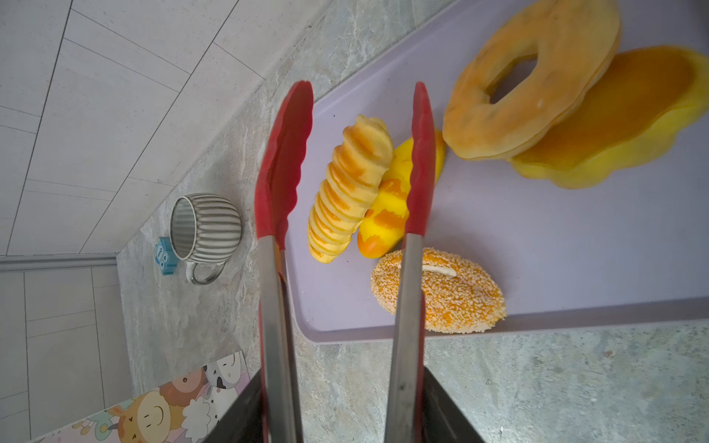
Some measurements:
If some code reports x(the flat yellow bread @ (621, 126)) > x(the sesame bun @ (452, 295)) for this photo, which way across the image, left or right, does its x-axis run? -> Right
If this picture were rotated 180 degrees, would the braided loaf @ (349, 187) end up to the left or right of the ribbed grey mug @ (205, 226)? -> Left
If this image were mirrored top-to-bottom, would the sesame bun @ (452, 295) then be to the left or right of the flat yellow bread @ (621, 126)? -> Left
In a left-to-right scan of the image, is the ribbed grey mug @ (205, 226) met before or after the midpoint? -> Before
